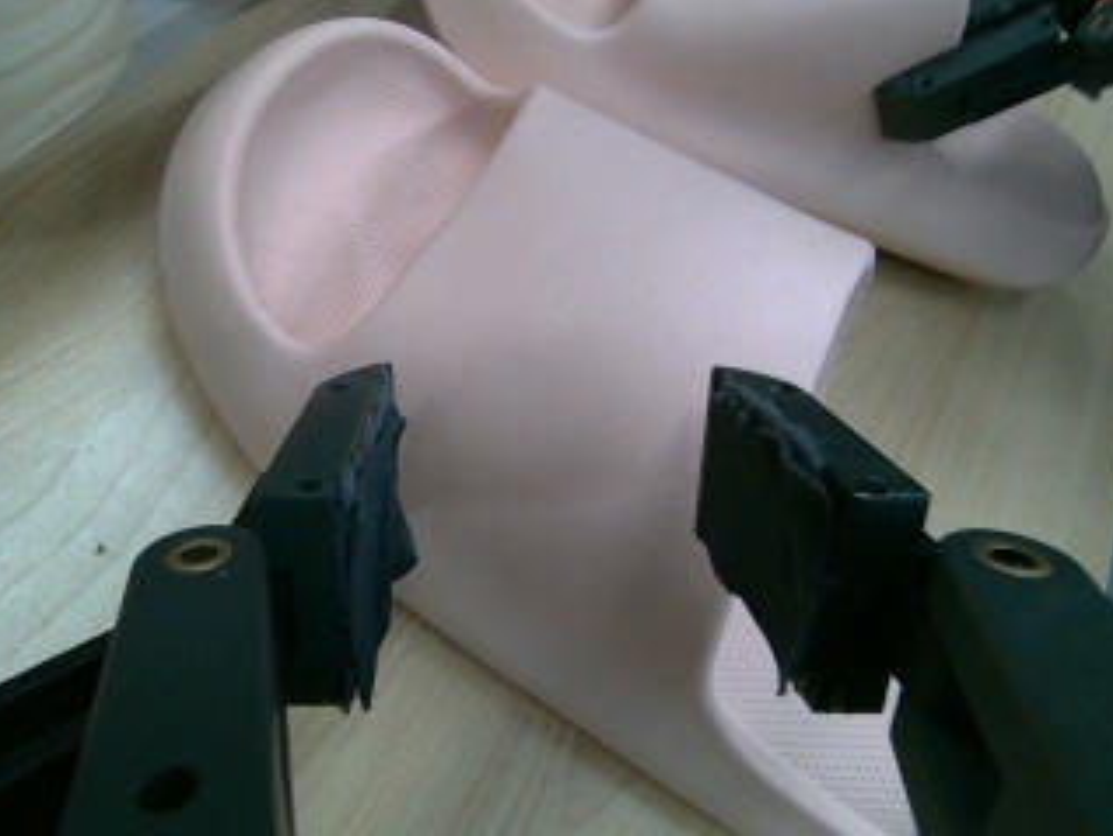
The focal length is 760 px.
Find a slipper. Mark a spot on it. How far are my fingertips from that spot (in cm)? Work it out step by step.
Where the fingertips would meet: at (544, 429), depth ≈ 11.2 cm
Slipper: at (523, 313), depth ≈ 13.3 cm
Ahead = object depth - fingertip depth = 13.3 - 11.2 = 2.1 cm
Right of the fingertips ≈ -0.2 cm
Down from the fingertips ≈ -2.0 cm
Total distance = √(ahead² + right² + down²) = √(2.1² + (-0.2)² + (-2.0)²) = 2.9 cm
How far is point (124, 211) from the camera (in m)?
0.175
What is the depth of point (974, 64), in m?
0.192
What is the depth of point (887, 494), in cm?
7.2
